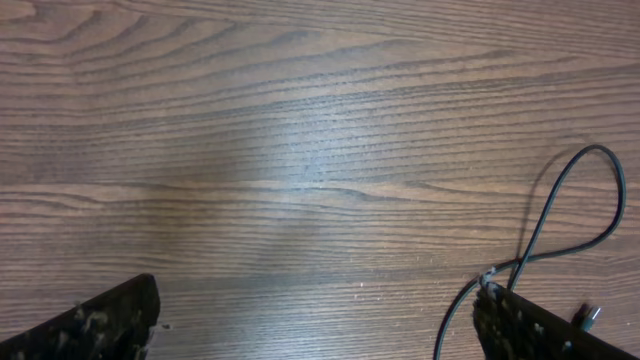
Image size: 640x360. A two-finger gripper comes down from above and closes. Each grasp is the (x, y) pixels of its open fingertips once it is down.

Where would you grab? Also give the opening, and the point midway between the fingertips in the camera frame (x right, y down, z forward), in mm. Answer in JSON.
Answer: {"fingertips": [[523, 178], [552, 209]], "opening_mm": 43, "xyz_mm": [196, 12, 294]}

